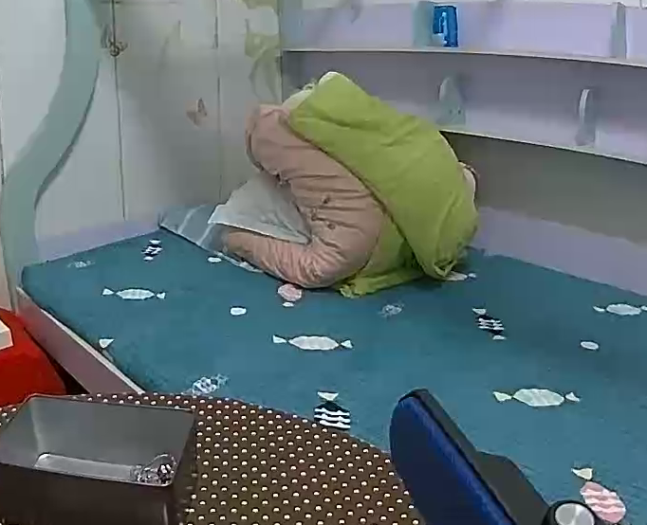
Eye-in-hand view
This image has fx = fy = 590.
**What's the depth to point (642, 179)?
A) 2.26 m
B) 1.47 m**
B)

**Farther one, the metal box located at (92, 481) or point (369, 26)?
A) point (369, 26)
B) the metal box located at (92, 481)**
A)

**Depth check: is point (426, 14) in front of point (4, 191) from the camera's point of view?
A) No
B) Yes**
A)

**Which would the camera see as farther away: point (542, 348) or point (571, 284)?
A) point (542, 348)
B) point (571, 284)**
B)

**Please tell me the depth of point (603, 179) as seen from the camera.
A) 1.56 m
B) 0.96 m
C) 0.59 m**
A)

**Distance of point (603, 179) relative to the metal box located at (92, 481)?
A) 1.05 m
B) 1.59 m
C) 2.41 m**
B)

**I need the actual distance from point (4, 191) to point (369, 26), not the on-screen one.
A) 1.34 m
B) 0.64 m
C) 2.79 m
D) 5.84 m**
A)

